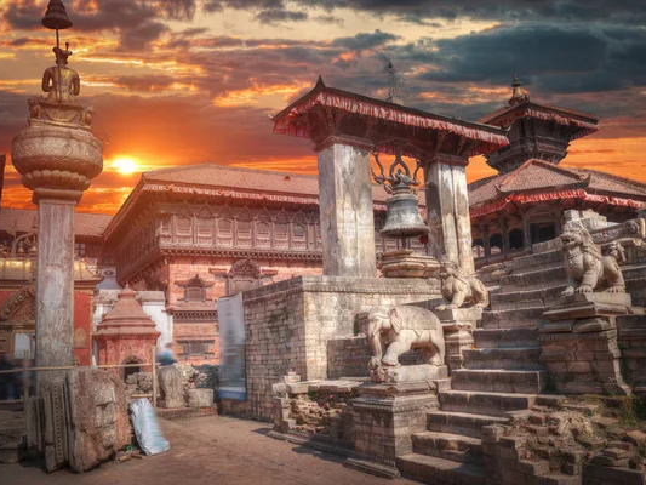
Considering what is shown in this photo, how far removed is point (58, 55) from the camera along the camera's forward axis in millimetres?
12767

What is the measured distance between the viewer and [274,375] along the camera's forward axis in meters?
14.3

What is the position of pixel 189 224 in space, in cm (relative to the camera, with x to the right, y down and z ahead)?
(-764, -101, 3208)

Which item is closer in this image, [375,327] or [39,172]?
[375,327]

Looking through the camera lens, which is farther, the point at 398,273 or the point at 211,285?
the point at 211,285

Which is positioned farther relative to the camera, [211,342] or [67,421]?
[211,342]

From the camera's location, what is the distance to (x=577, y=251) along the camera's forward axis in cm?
746

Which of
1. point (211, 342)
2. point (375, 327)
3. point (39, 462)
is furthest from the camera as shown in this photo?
point (211, 342)

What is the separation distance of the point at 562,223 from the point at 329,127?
37.4 ft

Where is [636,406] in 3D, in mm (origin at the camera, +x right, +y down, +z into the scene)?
(3551, 1857, 6251)

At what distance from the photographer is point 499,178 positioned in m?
26.2

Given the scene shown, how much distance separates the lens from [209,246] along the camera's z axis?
32.0 meters

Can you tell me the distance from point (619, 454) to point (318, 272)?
2982 cm

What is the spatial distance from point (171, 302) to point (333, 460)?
22.3 metres

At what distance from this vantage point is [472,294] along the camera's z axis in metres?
10.2

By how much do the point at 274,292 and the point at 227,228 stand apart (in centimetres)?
1921

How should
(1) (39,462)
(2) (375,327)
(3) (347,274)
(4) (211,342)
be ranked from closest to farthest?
1. (2) (375,327)
2. (1) (39,462)
3. (3) (347,274)
4. (4) (211,342)

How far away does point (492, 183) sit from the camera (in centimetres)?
2580

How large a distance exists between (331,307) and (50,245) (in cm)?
638

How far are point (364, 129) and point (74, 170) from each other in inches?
297

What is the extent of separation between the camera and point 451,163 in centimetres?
1737

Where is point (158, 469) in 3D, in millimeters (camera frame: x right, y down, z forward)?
(-2883, 3977, 9792)

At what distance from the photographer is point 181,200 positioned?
31963 mm
